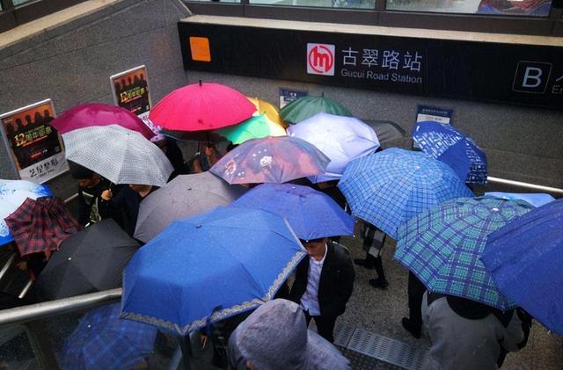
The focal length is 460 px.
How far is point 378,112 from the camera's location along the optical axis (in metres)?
6.96

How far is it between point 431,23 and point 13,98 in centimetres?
568

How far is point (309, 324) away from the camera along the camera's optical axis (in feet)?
14.4

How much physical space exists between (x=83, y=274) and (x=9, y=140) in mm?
2784

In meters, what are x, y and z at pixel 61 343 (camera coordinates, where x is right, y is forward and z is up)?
(-1.26, 2.61, -0.90)

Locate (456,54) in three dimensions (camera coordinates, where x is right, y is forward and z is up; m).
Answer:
(2.32, 6.05, 1.73)

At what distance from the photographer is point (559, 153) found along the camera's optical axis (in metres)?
6.09

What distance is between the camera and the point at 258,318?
2176mm

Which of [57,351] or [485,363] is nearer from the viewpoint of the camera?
[57,351]

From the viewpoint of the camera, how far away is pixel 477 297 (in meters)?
2.90

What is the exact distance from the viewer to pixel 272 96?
774 cm

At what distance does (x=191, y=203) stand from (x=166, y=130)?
7.13 ft

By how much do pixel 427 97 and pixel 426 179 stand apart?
2859 millimetres

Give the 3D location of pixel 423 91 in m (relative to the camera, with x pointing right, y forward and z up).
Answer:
(2.00, 6.44, 1.31)

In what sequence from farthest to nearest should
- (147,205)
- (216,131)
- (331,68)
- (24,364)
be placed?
(331,68)
(216,131)
(147,205)
(24,364)

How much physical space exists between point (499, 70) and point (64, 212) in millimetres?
5359

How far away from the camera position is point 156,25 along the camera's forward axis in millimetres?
7375

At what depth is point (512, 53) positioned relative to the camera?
18.8 ft

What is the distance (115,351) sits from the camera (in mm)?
3029

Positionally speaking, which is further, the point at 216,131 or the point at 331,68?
the point at 331,68

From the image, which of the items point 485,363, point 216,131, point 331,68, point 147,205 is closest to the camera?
point 485,363

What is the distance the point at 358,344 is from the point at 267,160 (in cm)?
193

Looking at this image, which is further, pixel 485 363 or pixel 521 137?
pixel 521 137
